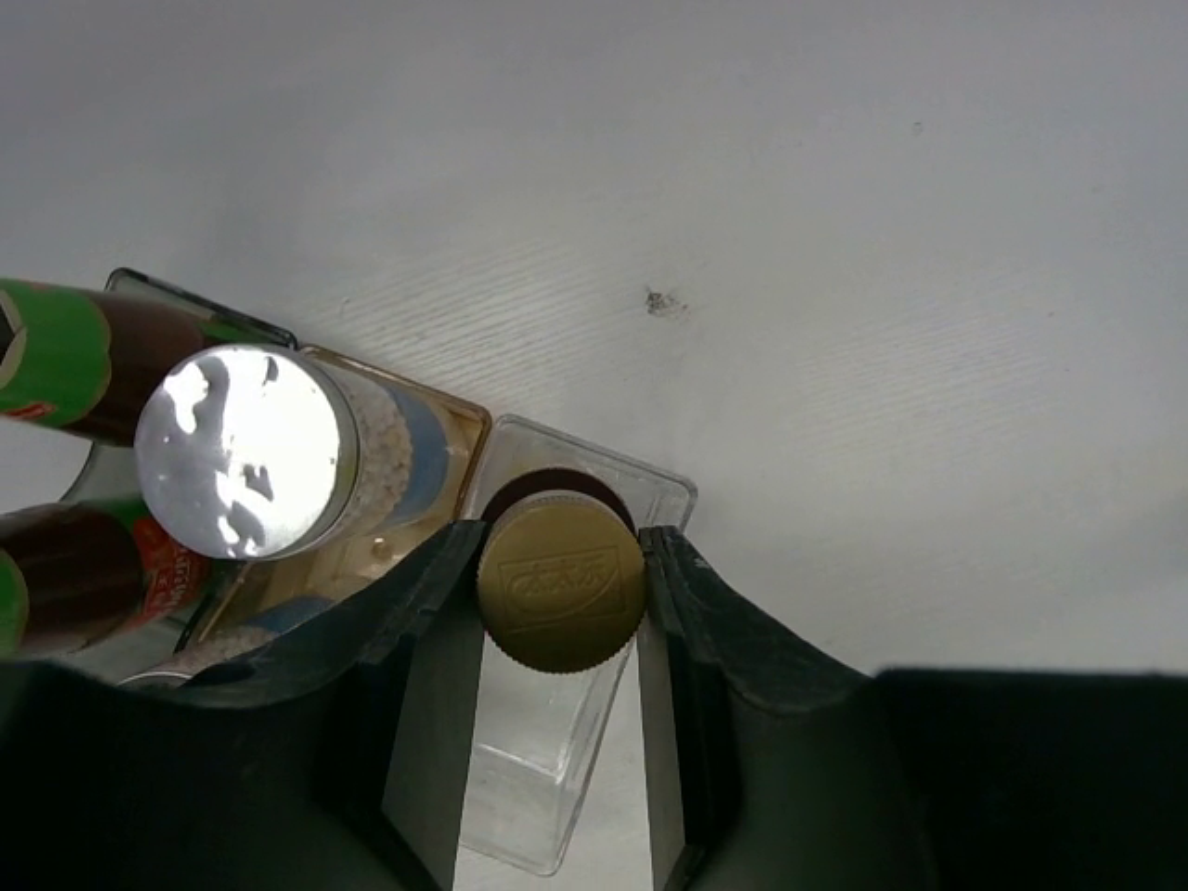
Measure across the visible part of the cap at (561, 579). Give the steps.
Real size ~ 2.9 cm
Opposite edges: (561, 492), (561, 672)
Size in the image = 672 - 492 = 180 px
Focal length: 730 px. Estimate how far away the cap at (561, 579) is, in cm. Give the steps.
Distance = focal length * real size / size in the image = 730 * 2.9 / 180 = 11.8 cm
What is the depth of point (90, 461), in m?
0.30
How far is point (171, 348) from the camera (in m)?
0.23
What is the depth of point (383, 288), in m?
0.34
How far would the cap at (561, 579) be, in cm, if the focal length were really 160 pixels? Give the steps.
Distance = focal length * real size / size in the image = 160 * 2.9 / 180 = 2.6 cm
